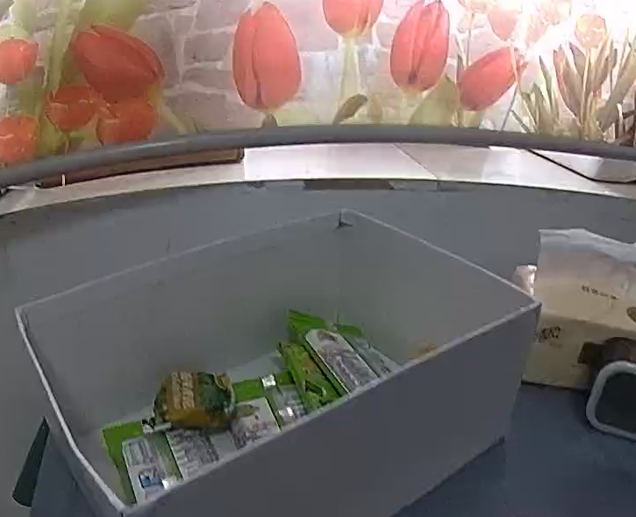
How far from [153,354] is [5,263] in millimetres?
248

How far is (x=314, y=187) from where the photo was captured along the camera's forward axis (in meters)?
0.546

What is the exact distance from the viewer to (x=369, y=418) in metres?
0.254

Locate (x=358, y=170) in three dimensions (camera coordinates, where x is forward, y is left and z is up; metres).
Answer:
(0.573, -0.041, 0.095)

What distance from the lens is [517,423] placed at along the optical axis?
40.0cm

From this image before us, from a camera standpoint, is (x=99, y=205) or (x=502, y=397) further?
(x=99, y=205)

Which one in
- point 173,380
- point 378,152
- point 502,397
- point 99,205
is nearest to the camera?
point 502,397

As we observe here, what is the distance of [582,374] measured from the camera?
42.8cm

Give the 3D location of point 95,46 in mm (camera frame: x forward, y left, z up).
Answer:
(424, 194, 197)

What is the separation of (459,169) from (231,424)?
39.8 centimetres

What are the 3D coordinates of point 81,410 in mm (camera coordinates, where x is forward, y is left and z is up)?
(368, 181, -103)

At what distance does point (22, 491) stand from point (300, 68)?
562 millimetres

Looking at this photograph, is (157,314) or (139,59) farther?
(139,59)

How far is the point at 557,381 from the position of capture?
436mm

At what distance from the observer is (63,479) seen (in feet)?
1.112

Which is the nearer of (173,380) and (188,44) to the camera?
(173,380)

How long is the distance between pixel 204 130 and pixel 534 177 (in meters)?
0.383

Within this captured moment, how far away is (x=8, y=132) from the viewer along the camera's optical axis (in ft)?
1.405

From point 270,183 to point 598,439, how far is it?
386mm

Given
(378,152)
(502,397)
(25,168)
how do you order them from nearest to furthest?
1. (502,397)
2. (25,168)
3. (378,152)

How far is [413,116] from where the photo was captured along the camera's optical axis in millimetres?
526

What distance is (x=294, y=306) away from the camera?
475mm

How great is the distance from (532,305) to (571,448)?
13.6cm
